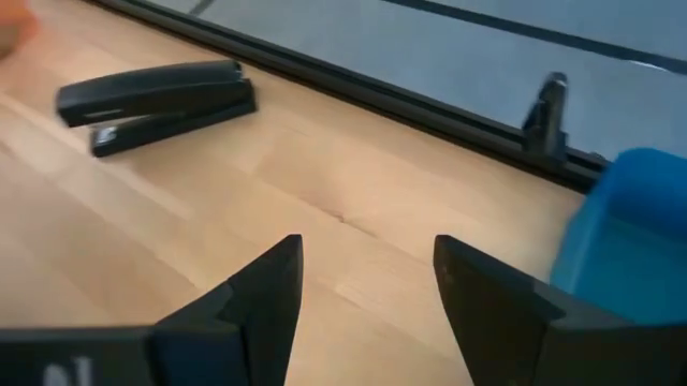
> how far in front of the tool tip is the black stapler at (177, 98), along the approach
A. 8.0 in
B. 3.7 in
A
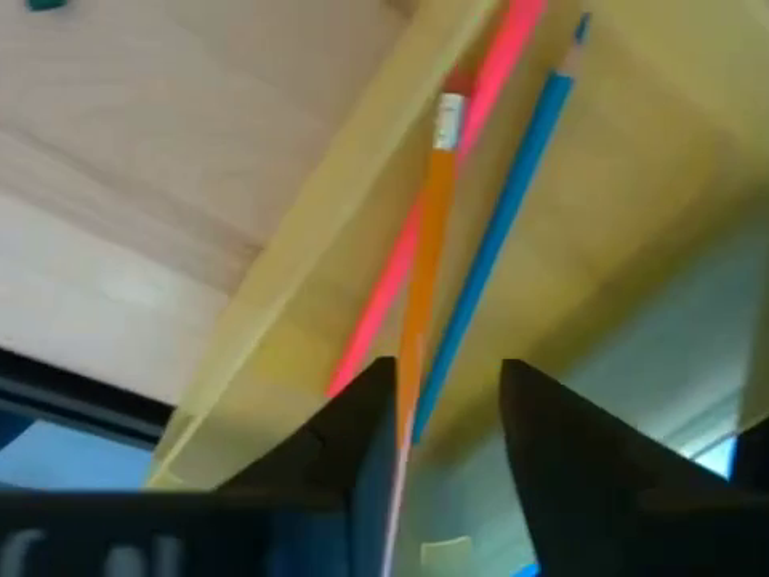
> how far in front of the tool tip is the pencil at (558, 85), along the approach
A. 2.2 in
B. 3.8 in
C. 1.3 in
A
